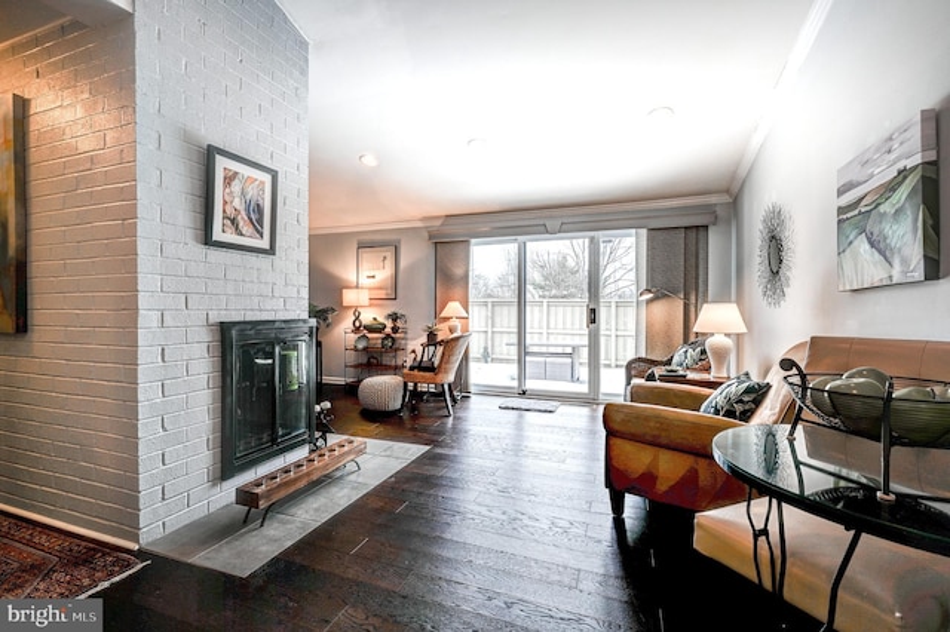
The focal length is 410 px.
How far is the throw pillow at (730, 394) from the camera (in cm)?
193.3
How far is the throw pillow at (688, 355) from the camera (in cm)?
361.5
